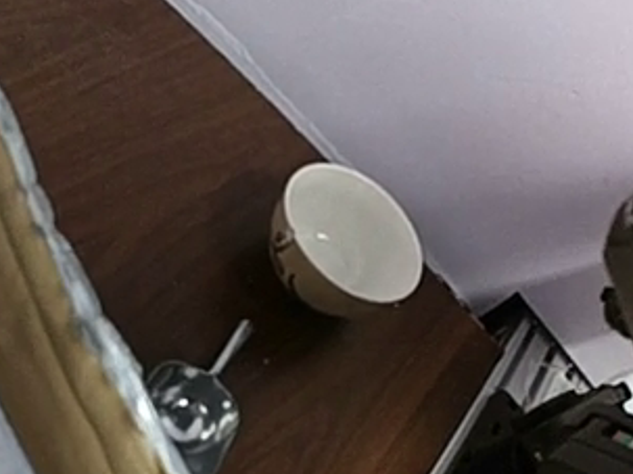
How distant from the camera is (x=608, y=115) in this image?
0.56 meters

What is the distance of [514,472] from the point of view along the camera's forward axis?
0.45 meters

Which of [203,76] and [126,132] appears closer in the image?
[126,132]

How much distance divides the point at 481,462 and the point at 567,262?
0.777 ft

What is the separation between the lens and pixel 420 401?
52.7 centimetres

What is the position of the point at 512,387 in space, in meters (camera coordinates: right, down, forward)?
(0.175, 0.130, 0.597)

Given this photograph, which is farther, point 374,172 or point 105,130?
point 374,172

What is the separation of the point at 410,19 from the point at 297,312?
28.7cm

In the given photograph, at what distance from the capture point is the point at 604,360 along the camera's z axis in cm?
65.3

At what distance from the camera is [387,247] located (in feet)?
1.73

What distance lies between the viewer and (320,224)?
1.729 feet

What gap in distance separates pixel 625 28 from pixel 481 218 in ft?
0.75

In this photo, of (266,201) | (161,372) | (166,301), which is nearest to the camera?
(161,372)

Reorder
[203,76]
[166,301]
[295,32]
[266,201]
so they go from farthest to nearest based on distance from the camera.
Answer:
[295,32] → [203,76] → [266,201] → [166,301]

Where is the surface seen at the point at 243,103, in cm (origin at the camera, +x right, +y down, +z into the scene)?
(-6.3, -11.8, 61.2)

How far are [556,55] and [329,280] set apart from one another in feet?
0.93

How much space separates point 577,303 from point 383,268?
24.1 cm

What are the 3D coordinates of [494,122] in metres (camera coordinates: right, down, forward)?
(0.158, -0.105, 0.614)

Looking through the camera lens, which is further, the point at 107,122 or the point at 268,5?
the point at 268,5

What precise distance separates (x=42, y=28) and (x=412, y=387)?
0.42 m

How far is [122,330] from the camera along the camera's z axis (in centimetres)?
42.2

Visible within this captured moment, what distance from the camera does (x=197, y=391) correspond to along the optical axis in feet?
1.24

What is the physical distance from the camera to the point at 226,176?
1.805ft
